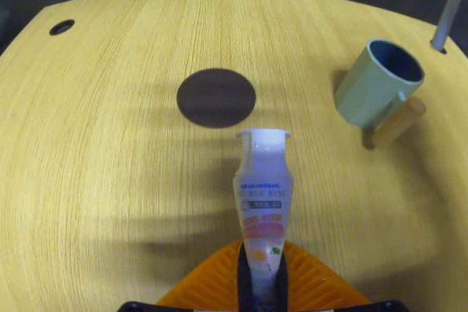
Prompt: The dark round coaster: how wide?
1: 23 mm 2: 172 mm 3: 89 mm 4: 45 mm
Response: 3

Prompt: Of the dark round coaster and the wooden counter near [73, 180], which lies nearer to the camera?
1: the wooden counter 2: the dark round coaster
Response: 1

